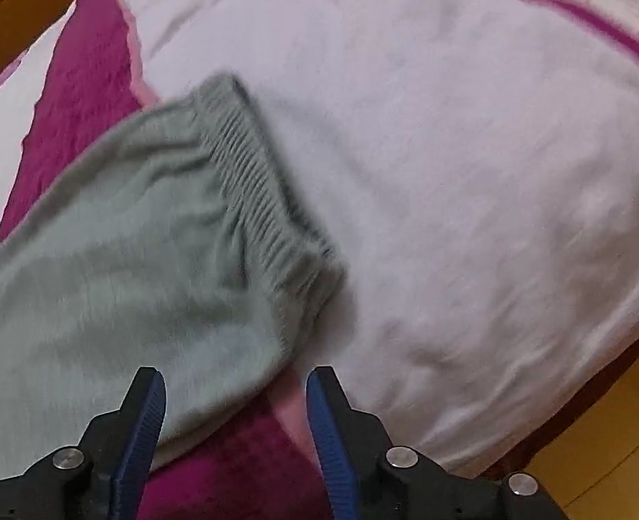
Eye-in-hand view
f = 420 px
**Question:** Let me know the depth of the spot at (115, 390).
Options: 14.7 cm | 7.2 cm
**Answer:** 14.7 cm

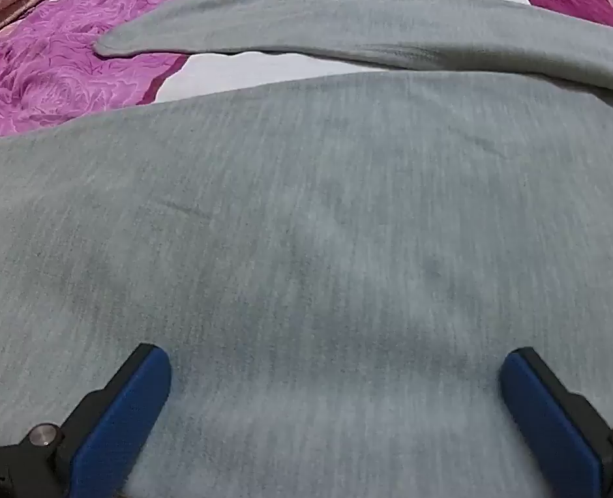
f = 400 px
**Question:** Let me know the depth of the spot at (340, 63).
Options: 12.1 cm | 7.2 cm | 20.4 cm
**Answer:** 20.4 cm

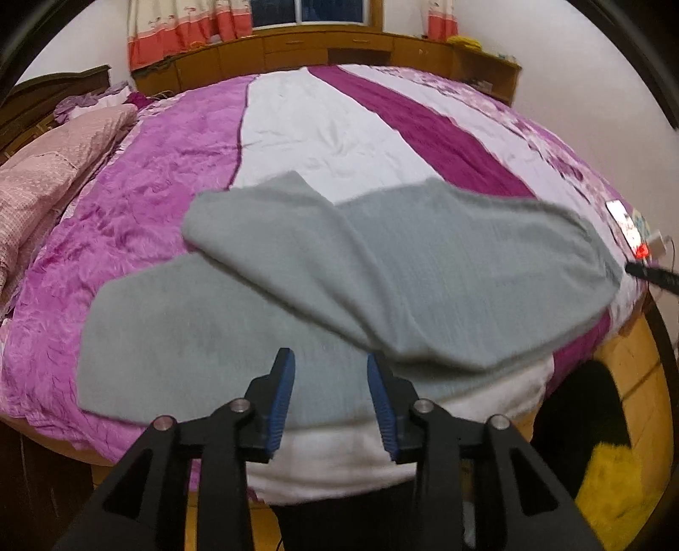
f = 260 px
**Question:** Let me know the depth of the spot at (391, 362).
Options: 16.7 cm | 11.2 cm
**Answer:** 16.7 cm

